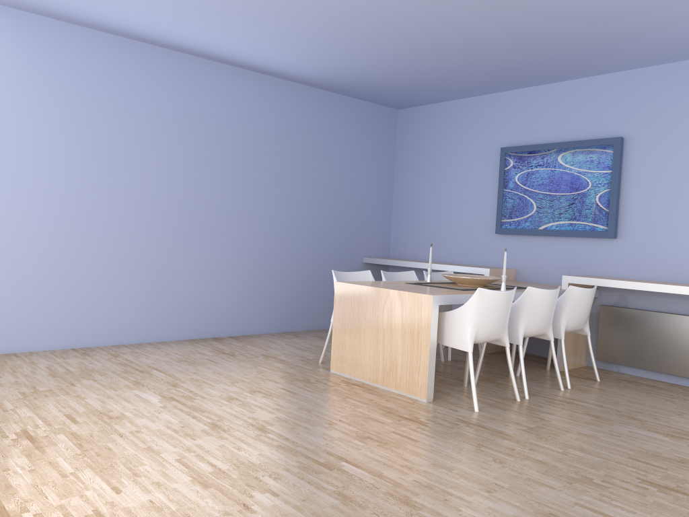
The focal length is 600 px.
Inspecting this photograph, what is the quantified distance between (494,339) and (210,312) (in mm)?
2974

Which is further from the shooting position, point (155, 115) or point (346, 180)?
point (346, 180)

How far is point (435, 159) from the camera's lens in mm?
6985

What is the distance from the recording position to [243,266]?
612cm

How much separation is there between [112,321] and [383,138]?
383 cm

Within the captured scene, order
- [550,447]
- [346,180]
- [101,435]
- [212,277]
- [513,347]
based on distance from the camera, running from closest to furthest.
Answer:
[101,435], [550,447], [513,347], [212,277], [346,180]

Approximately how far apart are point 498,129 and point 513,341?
112 inches

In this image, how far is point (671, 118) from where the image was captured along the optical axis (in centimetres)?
505

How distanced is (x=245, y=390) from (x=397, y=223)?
12.8ft

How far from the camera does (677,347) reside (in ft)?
16.1

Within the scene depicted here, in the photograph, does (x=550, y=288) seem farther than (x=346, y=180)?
No

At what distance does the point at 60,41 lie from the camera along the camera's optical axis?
4857 mm

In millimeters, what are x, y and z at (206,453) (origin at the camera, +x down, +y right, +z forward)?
(933, -663, 2859)

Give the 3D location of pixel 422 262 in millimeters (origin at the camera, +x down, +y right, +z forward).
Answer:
(48, 854, 6499)

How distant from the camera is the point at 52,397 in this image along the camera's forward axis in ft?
11.9

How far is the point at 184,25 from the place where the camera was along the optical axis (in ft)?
15.7

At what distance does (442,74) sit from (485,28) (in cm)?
129

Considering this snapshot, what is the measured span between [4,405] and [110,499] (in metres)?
1.52

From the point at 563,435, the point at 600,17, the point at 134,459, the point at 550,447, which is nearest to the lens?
the point at 134,459

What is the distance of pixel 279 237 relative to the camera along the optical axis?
6.40 metres

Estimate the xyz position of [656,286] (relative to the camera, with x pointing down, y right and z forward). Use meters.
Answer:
(0.22, 2.44, 4.68)

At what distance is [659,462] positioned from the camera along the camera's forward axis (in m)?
3.07

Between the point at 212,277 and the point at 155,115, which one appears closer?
the point at 155,115
